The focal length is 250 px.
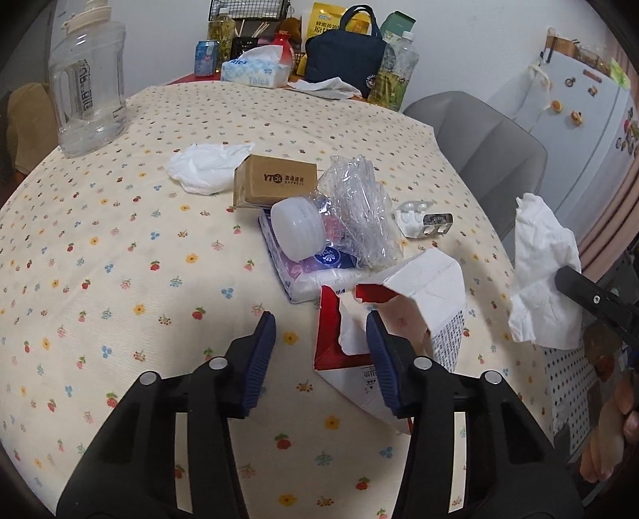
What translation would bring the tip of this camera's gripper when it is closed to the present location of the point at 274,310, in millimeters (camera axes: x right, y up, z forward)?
(-25, 4, 4)

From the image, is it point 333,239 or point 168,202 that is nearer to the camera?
point 333,239

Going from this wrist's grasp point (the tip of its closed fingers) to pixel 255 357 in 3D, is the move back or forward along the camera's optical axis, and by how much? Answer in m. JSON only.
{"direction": "back", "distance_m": 0.046}

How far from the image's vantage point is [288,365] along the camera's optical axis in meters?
0.116

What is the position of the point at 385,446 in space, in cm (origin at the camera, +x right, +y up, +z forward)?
(3.4, -9.9, 9.5)

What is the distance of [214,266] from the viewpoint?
0.468ft

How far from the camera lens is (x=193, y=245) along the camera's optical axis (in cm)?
14.8

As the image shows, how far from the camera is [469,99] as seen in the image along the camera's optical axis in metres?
0.548

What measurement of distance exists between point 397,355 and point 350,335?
0.149 ft

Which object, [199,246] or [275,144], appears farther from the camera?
[275,144]

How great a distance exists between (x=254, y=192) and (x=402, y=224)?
13.4cm

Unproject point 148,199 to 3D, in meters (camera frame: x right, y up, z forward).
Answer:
(-0.142, 0.047, 0.164)

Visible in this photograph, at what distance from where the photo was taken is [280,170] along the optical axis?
0.444ft

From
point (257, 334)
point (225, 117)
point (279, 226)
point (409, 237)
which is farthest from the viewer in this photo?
point (225, 117)

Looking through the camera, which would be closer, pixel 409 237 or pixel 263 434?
pixel 263 434

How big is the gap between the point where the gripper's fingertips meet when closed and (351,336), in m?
0.020

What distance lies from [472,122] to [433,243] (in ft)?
2.057

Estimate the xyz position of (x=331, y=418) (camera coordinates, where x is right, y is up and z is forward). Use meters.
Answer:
(0.006, -0.080, 0.102)

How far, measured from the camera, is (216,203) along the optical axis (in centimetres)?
17.9

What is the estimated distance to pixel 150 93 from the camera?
1.162ft

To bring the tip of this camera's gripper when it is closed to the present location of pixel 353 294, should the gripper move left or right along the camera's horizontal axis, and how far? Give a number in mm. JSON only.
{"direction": "right", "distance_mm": 22}

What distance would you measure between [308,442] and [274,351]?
0.168 ft

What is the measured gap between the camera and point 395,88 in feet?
1.562

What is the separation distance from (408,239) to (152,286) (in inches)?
7.77

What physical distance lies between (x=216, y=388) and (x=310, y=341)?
0.070 m

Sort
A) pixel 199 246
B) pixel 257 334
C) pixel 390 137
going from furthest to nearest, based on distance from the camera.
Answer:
pixel 390 137, pixel 199 246, pixel 257 334

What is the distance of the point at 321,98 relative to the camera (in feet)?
1.436
